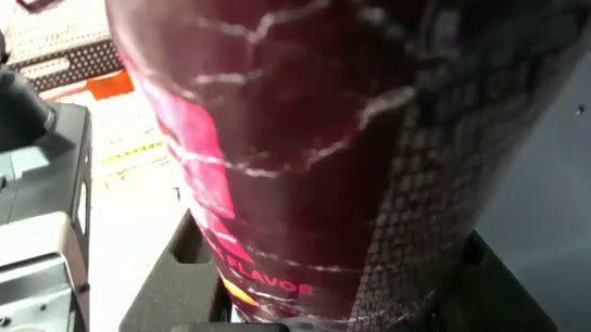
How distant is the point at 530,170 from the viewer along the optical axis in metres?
0.266

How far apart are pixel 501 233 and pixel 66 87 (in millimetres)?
677

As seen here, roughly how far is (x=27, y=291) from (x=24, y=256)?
33mm

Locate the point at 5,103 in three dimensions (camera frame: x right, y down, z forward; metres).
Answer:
(-0.324, -0.070, 0.392)

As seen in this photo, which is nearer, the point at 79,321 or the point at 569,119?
the point at 569,119

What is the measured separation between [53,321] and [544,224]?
41.0 centimetres

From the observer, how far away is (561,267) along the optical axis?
0.224 meters

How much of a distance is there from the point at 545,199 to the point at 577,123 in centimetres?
5.8

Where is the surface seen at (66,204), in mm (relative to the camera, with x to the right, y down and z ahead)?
(-249, 42, 383)

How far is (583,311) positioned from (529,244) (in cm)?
4.5

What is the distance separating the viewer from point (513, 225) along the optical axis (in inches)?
9.61

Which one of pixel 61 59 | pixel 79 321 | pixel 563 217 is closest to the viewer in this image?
pixel 563 217

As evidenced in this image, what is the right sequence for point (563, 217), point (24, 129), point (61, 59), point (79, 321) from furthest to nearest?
point (61, 59), point (24, 129), point (79, 321), point (563, 217)

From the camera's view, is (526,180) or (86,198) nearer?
(526,180)

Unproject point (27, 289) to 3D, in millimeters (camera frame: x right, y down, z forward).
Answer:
(-255, 118, 335)

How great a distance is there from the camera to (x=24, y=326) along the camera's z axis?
318mm

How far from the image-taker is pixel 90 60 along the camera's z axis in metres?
0.589

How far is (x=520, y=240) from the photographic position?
237 millimetres

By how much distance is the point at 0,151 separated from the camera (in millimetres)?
422

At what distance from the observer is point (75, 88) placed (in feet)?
2.024

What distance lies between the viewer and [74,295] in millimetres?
338

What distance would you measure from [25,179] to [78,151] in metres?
0.064

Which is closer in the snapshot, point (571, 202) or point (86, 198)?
point (571, 202)
